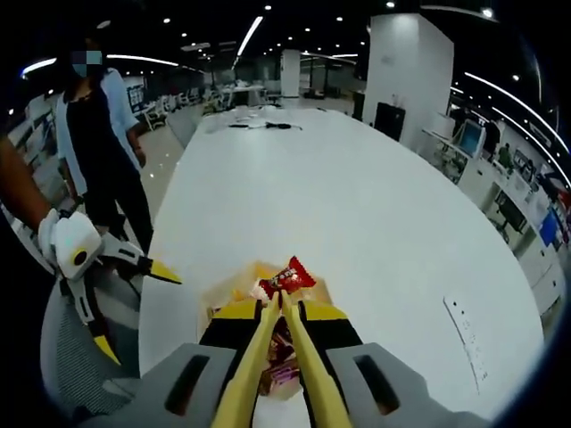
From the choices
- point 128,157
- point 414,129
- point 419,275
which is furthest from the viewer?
point 414,129

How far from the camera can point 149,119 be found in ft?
12.54

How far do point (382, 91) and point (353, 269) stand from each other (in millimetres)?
2952

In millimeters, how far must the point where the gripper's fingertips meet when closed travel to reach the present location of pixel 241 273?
181

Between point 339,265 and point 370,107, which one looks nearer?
point 339,265

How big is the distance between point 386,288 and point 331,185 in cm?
33.1

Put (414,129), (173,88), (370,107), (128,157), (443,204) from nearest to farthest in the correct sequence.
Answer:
(443,204) < (128,157) < (414,129) < (370,107) < (173,88)

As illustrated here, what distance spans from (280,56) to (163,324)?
6.33 meters

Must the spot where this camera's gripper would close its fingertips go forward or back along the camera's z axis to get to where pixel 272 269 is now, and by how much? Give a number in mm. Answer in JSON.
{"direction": "forward", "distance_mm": 169}

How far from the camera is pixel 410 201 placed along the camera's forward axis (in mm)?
492

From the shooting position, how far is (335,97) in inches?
185.53

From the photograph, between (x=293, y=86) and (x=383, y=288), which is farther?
(x=293, y=86)

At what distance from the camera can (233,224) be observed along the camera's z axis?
41.3 centimetres

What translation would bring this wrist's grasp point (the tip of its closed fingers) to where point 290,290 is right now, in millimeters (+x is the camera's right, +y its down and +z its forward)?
(-5, 2, 14)

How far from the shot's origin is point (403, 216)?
0.44m

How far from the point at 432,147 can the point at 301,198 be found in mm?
2691

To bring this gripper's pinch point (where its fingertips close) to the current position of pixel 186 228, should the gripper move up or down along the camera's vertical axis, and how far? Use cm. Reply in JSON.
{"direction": "up", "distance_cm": 3.1}

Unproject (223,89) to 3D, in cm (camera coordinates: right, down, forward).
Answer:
(-169.9, -373.7, 435.7)

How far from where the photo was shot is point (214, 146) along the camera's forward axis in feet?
2.50

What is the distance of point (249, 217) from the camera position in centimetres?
43.0

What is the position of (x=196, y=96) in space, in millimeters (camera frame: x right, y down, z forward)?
(-2616, -3728, 4471)

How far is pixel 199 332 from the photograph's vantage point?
0.771 feet

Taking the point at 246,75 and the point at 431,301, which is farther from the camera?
the point at 246,75

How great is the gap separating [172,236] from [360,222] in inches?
17.39

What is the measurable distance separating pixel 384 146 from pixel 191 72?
6011 millimetres

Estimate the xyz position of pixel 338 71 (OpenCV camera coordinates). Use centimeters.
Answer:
(166.4, -431.2, 412.5)

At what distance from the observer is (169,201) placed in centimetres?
47.5
